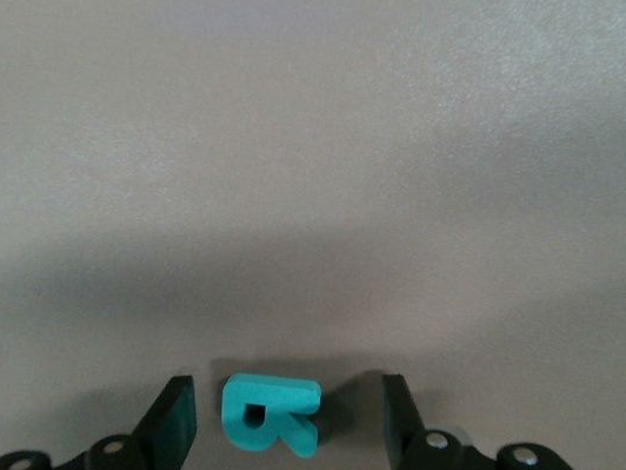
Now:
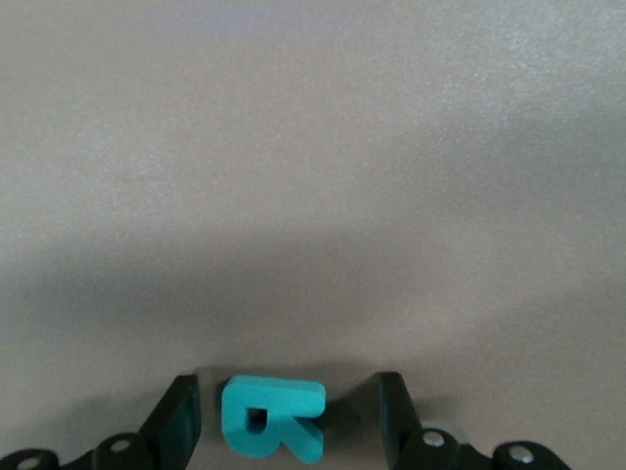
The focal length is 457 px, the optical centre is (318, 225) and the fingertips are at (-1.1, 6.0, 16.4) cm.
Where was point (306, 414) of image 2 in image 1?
[302, 411]
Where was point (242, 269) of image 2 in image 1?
[245, 272]
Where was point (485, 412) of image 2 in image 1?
[472, 411]
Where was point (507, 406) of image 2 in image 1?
[491, 407]
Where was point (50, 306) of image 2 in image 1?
[60, 304]
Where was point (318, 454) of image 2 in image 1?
[313, 448]
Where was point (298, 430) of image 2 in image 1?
[294, 426]
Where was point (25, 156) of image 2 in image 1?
[41, 161]
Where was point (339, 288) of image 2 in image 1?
[336, 292]
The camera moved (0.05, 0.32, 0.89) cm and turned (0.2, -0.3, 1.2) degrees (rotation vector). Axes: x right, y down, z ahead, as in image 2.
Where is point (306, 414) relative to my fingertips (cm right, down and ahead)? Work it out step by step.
Same point in image 1: (302, 411)
Lens distortion: small
Without the rotation = (302, 411) rotated by (-0.2, 0.3, -1.2) degrees = (308, 413)
Shift in x = 308 − 306 = 2 px, too small to triangulate
Estimated depth ≈ 14.6 cm
Right of the camera = (x − centre x) × depth ÷ focal length = (306 − 318) × 14.6 ÷ 457 = -0.4 cm
Down from the camera = (y − centre y) × depth ÷ focal length = (414 − 225) × 14.6 ÷ 457 = 6.0 cm
From the fingertips = (right, down, depth) − fingertips = (-0.4, 6.0, 14.6) − (-1.1, 6.0, 16.4) = (0.7, 0.0, -1.8) cm
Between the fingers? yes
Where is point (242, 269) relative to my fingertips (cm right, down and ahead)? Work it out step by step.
Same point in image 1: (245, 272)
Lens distortion: small
Without the rotation = (245, 272) rotated by (-0.2, 0.3, -1.2) degrees = (248, 275)
Shift in x = 248 − 242 = 6 px, too small to triangulate
Estimated depth ≈ 15.1 cm
Right of the camera = (x − centre x) × depth ÷ focal length = (242 − 318) × 15.1 ÷ 457 = -2.5 cm
Down from the camera = (y − centre y) × depth ÷ focal length = (269 − 225) × 15.1 ÷ 457 = 1.5 cm
From the fingertips = (right, down, depth) − fingertips = (-2.5, 1.5, 15.1) − (-1.1, 6.0, 16.4) = (-1.4, -4.5, -1.3) cm
Between the fingers? no
